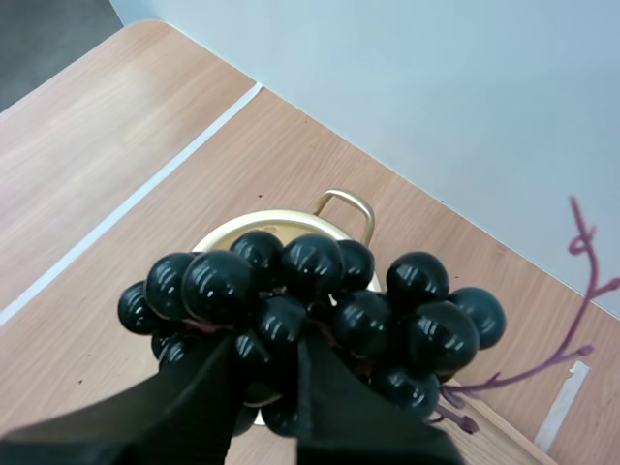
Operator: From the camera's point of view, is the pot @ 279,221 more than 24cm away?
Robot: yes
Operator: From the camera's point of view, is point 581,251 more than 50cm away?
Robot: no
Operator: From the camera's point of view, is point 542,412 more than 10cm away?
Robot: yes
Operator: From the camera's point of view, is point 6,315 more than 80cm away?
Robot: no
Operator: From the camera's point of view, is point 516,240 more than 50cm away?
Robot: no
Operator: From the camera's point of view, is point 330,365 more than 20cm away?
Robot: no
